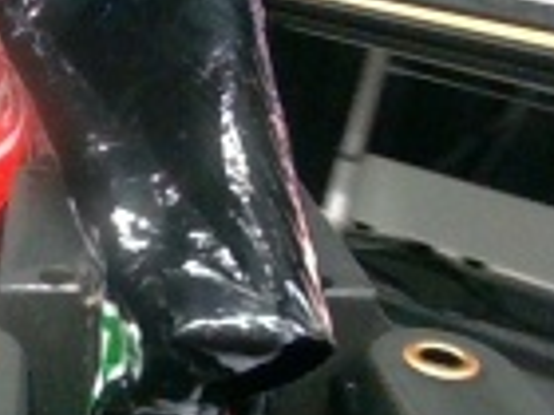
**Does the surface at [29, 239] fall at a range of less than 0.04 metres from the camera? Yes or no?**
No.

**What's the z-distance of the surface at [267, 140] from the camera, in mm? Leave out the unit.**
86

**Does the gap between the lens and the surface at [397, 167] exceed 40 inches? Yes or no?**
Yes.

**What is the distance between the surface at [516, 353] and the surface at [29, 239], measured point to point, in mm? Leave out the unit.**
2085

